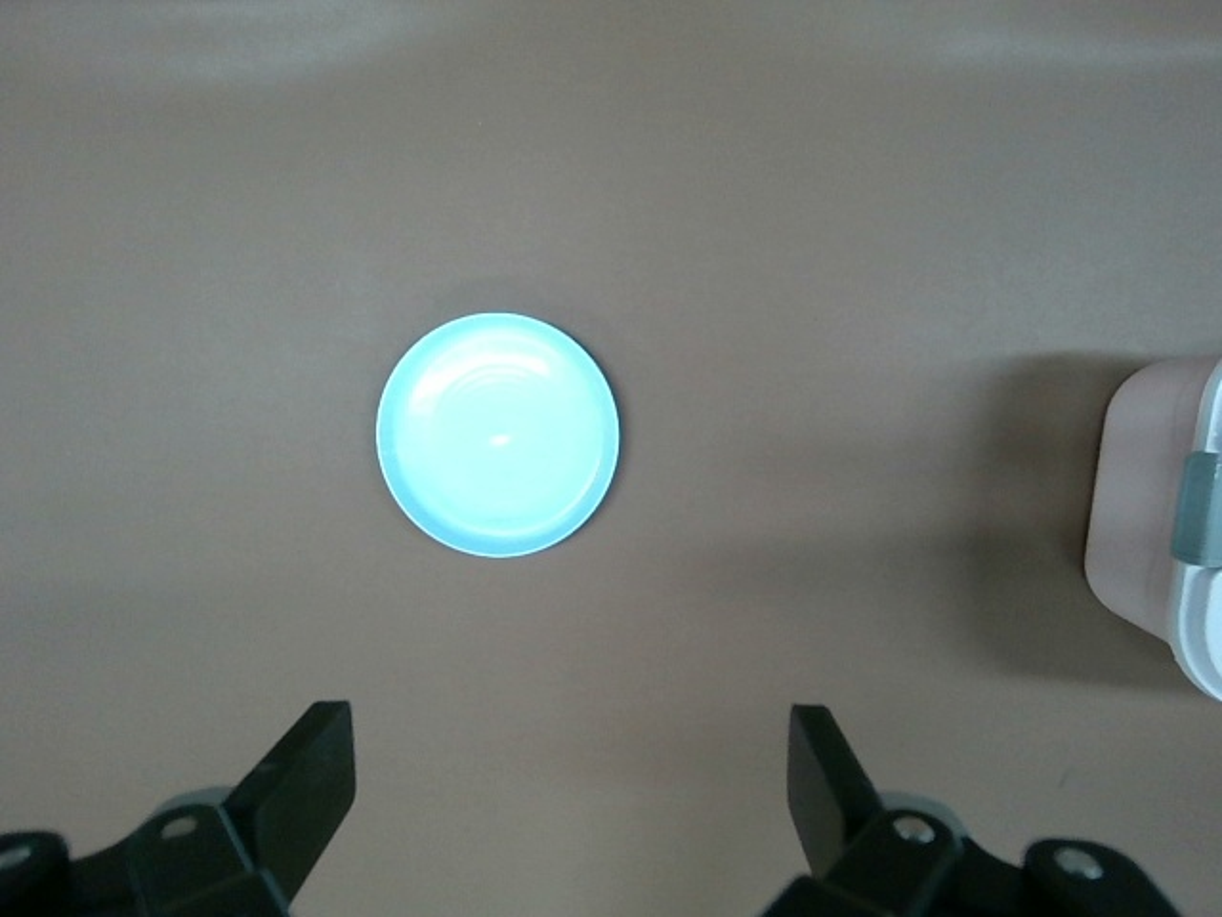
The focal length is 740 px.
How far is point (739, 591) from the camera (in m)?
0.587
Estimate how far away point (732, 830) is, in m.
0.605
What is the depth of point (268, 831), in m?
0.116
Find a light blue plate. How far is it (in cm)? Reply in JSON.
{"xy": [499, 421], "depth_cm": 57.7}
